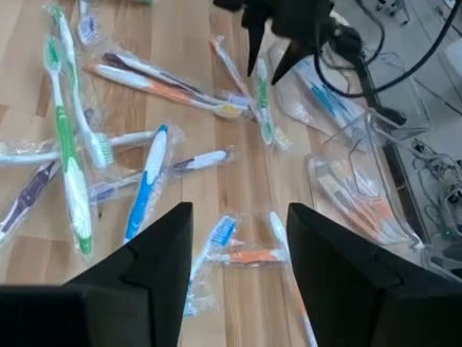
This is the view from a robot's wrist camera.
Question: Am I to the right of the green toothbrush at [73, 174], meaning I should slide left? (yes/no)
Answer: yes

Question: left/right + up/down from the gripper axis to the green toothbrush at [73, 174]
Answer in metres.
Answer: 0.109 metres to the left and 0.043 metres down

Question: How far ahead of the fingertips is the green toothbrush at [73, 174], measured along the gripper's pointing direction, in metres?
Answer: 0.134 metres

